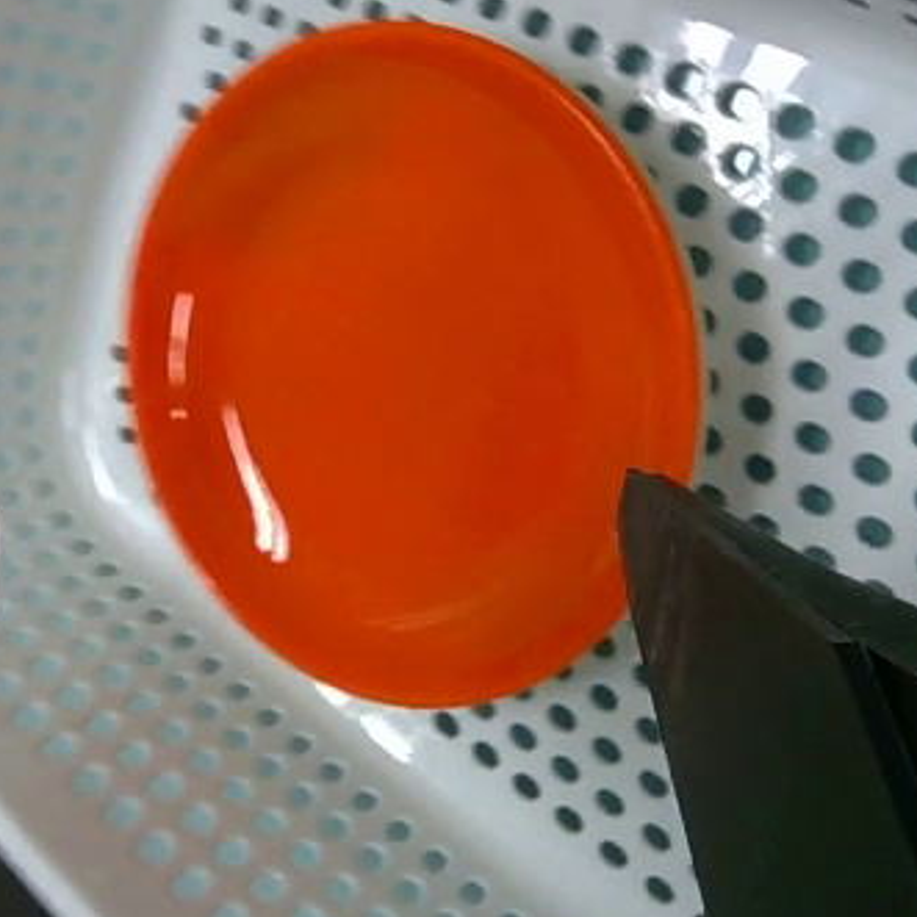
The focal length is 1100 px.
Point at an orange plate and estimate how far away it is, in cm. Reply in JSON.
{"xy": [414, 319], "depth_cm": 24.6}
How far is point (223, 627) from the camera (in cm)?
30.1
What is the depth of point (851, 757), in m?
0.08
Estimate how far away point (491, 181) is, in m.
0.23
